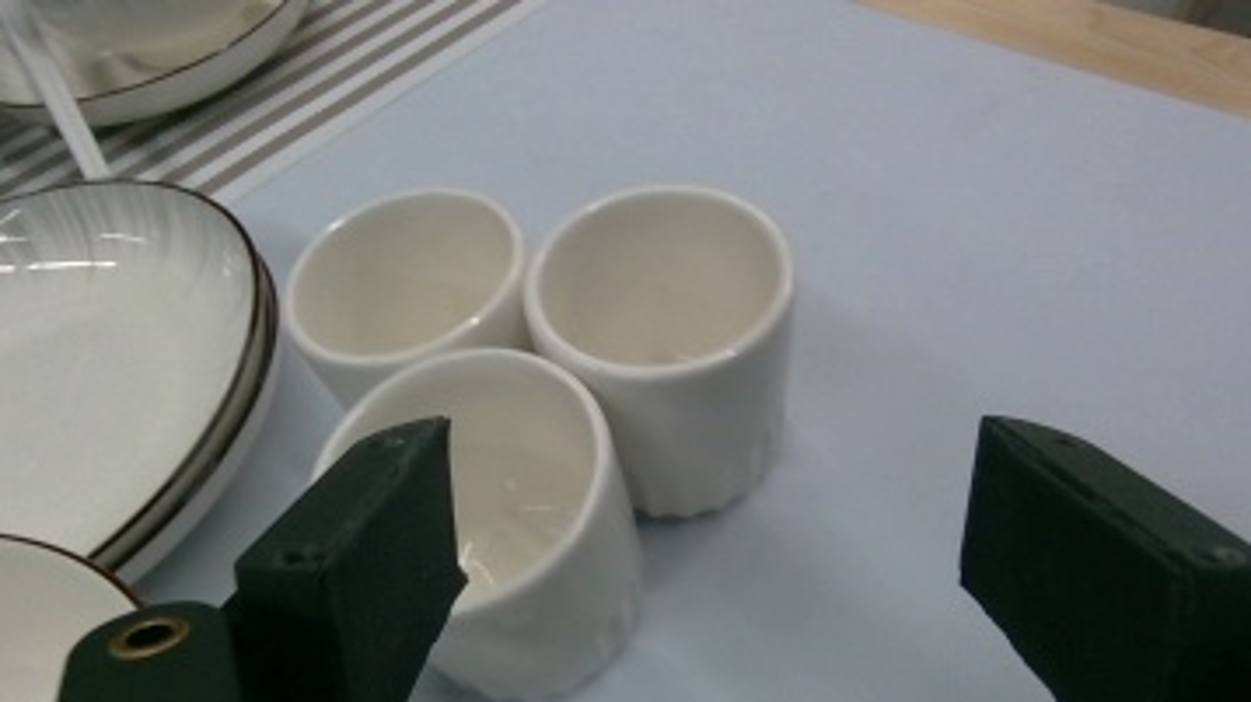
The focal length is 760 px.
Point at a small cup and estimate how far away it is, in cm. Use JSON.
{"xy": [662, 270], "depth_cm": 20.6}
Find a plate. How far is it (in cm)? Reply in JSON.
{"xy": [127, 92], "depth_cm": 33.2}
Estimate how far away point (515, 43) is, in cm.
37.6
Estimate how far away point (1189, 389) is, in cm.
22.1
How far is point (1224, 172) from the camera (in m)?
0.268
